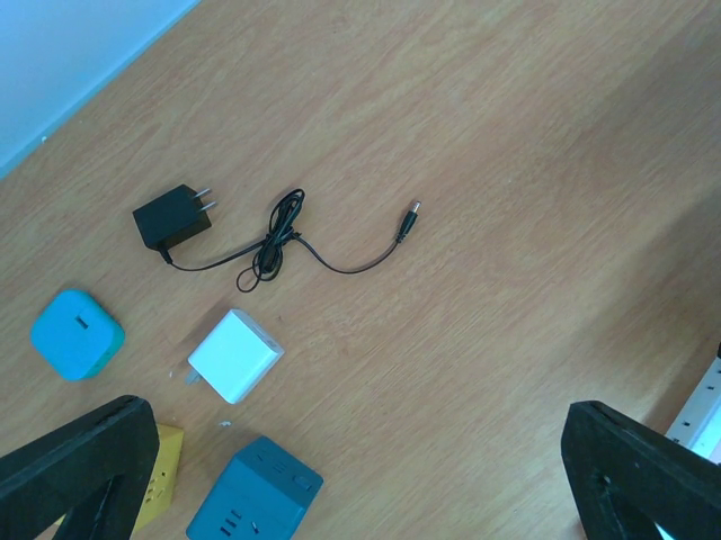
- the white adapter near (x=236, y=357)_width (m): 0.055
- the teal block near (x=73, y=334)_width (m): 0.067
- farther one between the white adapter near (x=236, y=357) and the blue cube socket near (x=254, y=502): white adapter
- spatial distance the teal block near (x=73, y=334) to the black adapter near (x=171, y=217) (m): 0.125
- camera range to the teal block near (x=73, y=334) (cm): 35.3
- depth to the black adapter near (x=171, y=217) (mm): 347
